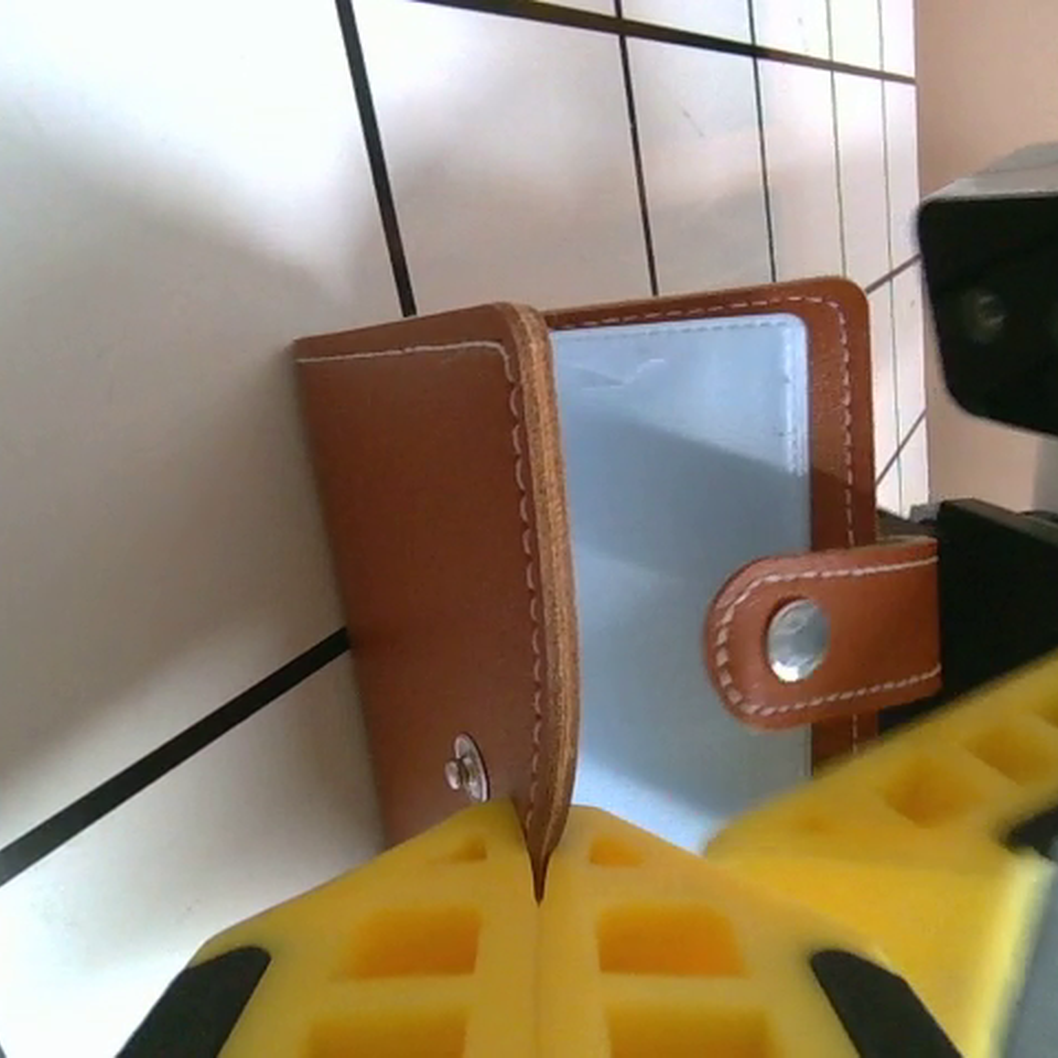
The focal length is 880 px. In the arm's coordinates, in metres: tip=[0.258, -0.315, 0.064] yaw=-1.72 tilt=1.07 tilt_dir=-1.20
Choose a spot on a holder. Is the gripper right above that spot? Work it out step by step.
Holder: at (433, 574)
Spot straight below the gripper: (215, 774)
Error right in the image: about 0.003 m
Error up in the image: about 0.029 m
Image right, in the arm's axes = (cos(yaw), sin(yaw)) = (cos(-1.72), sin(-1.72)) = (-0.149, -0.989)
Image up, in the arm's axes = (-sin(yaw), cos(yaw)) = (0.989, -0.149)
Move = error right * image right + error up * image up = 0.003 * (-0.149, -0.989) + 0.029 * (0.989, -0.149) = (0.028, -0.007) m
Target = tip + move = (0.258, -0.315) + (0.028, -0.007) = (0.286, -0.322) m
Length of the move = sqrt(0.028^2 + (-0.007)^2) = 0.029 m
Lined up (within 0.02 m)? 0.029 >= 0.02, so no
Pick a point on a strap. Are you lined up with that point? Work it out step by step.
Strap: at (829, 640)
Spot straight below the gripper: (215, 774)
Error right in the image: about 0.059 m
Error up in the image: about 0.017 m
Image right, in the arm's axes = (cos(yaw), sin(yaw)) = (cos(-1.72), sin(-1.72)) = (-0.149, -0.989)
Image up, in the arm's axes = (-sin(yaw), cos(yaw)) = (0.989, -0.149)
Move = error right * image right + error up * image up = 0.059 * (-0.149, -0.989) + 0.017 * (0.989, -0.149) = (0.008, -0.061) m
Target = tip + move = (0.258, -0.315) + (0.008, -0.061) = (0.266, -0.376) m
Length of the move = sqrt(0.008^2 + (-0.061)^2) = 0.062 m
Lined up (within 0.02 m)? 0.062 >= 0.02, so no
